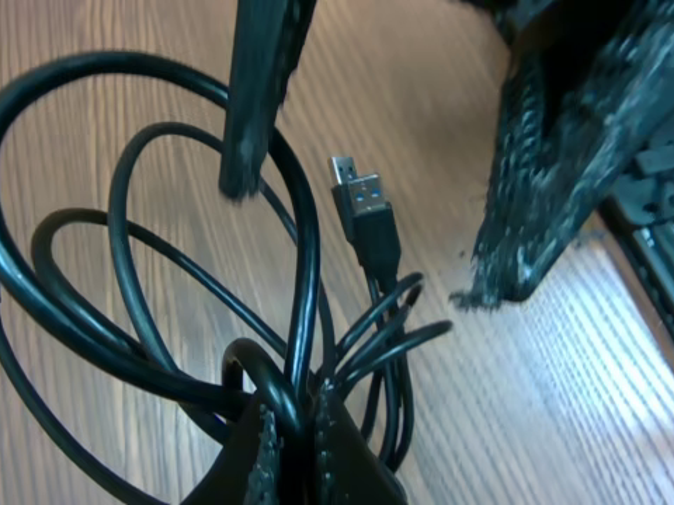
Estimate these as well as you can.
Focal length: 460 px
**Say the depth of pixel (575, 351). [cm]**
30.9 cm

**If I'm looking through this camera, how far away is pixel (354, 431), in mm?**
76 mm

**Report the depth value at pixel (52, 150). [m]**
0.375 m

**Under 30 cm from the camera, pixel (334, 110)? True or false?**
false

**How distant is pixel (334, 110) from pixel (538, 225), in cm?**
32.5 cm

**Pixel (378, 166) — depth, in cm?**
36.1 cm

